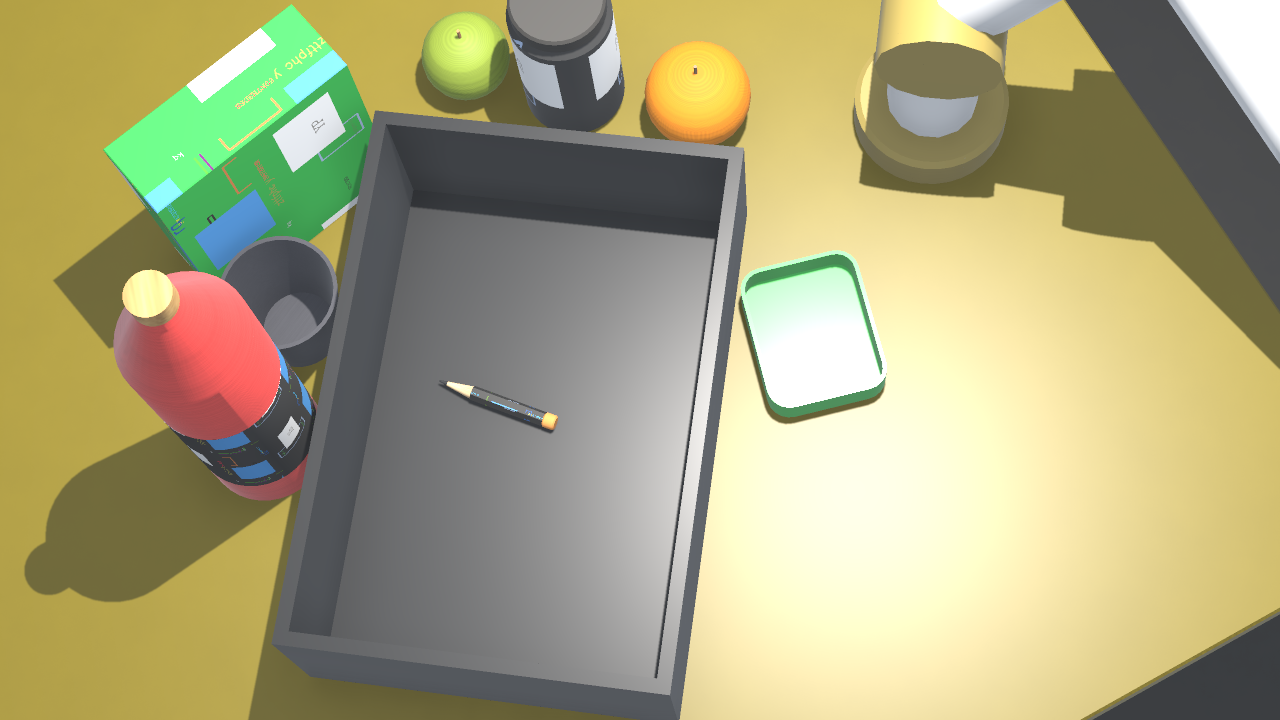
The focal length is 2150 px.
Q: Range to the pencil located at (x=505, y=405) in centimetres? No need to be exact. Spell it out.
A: one hundred fifty-four centimetres
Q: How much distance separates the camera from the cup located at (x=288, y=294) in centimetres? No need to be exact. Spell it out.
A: one hundred fifty-nine centimetres
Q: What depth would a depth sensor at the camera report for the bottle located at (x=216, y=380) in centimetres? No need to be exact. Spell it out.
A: one hundred thirty-two centimetres
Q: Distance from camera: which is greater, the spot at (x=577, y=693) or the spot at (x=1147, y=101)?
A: the spot at (x=1147, y=101)
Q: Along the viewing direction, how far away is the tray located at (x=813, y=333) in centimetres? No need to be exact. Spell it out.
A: one hundred fifty-five centimetres
